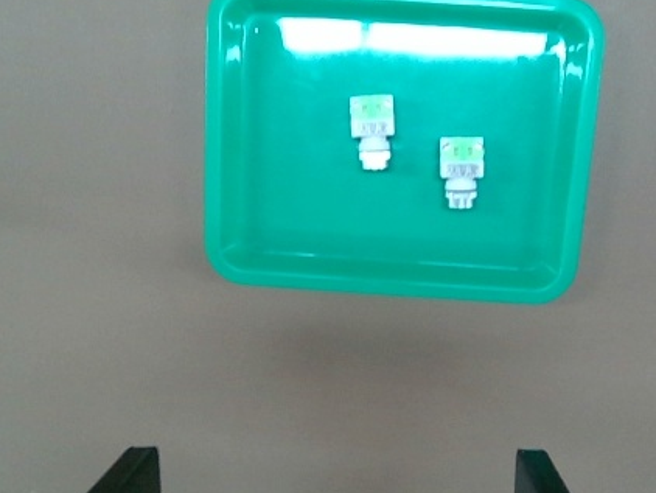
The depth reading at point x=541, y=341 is 56 centimetres.
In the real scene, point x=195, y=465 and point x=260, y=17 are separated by 44 centimetres, point to point.
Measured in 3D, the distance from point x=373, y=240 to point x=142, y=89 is 25 centimetres.
